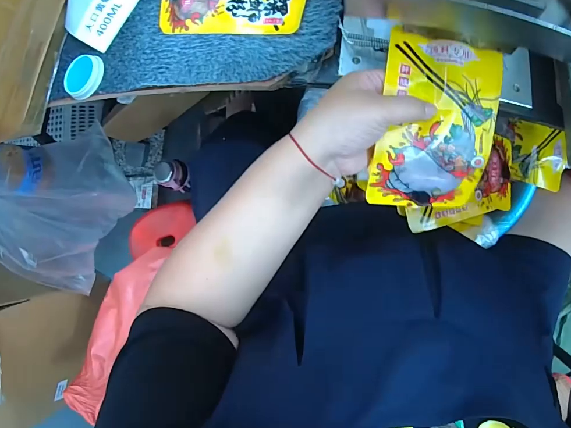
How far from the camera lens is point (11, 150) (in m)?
0.544

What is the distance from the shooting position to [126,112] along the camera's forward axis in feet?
2.818

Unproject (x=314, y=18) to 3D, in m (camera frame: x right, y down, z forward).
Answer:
(0.028, -0.217, 0.357)

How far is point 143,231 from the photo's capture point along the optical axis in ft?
3.109

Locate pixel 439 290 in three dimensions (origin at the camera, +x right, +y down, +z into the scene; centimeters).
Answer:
(15.9, 7.7, 34.2)

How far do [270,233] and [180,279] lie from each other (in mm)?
96

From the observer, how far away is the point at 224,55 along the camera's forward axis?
0.382 meters

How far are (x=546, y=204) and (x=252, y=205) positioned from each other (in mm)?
474

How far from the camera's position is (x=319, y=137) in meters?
0.283

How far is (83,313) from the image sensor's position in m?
1.055

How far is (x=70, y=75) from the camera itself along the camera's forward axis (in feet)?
1.319

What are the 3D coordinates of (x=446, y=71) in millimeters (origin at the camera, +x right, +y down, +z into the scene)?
(146, -137, 294)

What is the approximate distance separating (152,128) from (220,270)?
0.826 meters

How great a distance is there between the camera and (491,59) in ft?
0.933

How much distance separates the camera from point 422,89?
0.299 meters

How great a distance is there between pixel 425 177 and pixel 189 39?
12.31 inches
